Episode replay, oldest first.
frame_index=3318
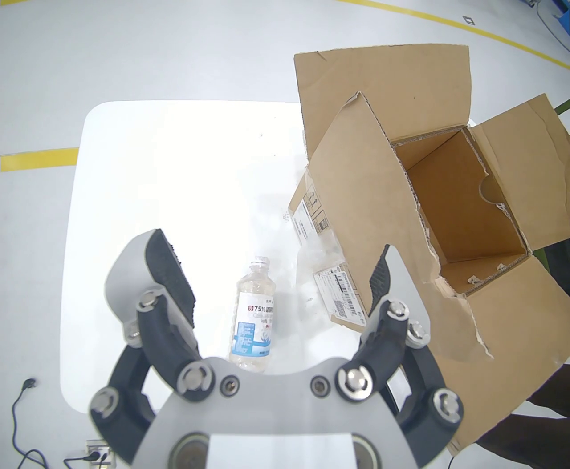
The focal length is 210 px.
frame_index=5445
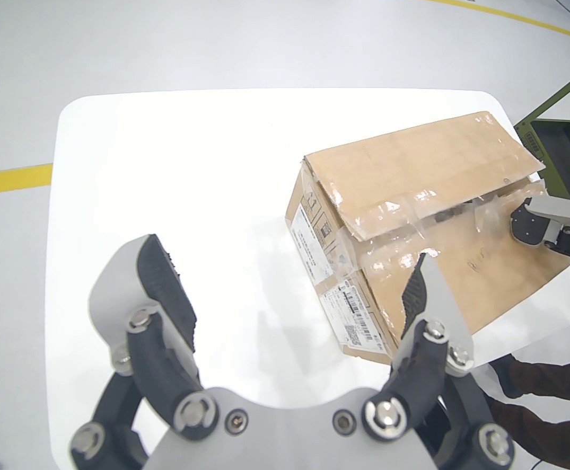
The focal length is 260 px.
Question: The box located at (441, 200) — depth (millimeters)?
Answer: 270 millimetres

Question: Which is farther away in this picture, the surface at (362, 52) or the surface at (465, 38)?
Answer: The surface at (465, 38)

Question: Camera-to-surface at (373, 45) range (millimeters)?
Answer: 1679 millimetres

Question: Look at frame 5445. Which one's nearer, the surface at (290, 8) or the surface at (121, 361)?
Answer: The surface at (121, 361)

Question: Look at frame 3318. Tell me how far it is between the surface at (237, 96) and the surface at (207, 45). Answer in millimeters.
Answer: 457 millimetres

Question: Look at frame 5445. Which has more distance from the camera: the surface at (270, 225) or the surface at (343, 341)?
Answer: The surface at (270, 225)

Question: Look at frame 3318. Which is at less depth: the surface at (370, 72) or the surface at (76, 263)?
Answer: The surface at (370, 72)

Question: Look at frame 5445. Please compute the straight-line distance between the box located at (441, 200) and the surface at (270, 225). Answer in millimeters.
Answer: 246 millimetres

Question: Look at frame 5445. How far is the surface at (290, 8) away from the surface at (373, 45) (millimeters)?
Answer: 612 millimetres

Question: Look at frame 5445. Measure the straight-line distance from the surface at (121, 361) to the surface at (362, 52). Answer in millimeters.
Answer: 2058 millimetres

